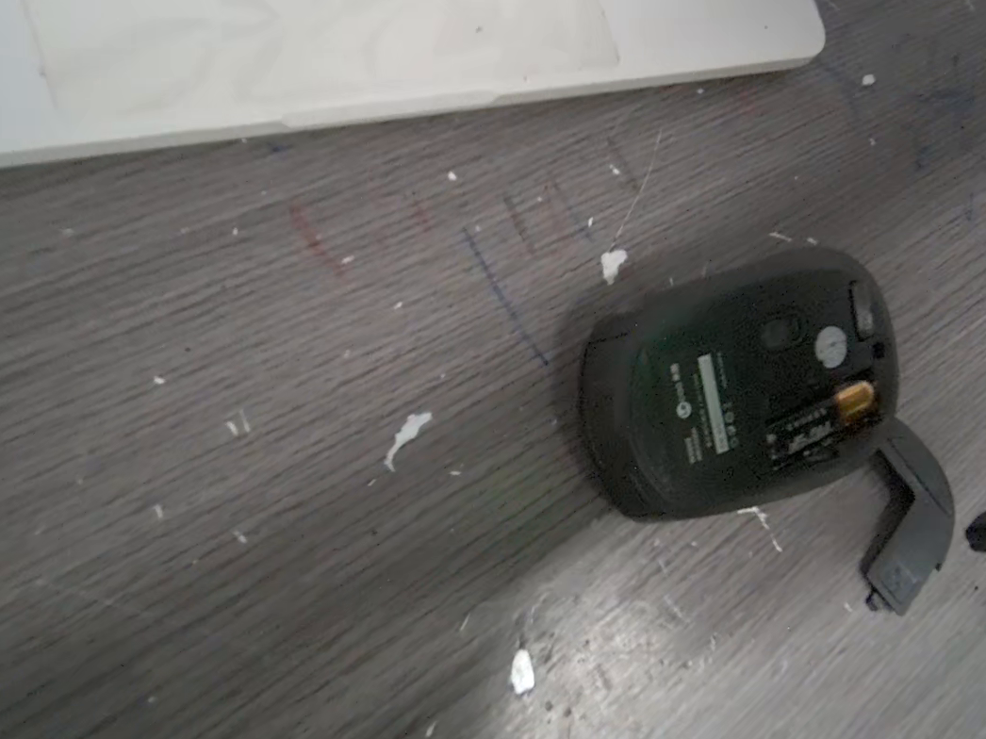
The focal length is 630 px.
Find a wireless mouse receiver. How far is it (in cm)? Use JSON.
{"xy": [740, 385], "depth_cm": 15.5}
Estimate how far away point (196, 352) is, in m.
0.136
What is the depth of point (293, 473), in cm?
14.0
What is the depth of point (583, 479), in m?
0.167
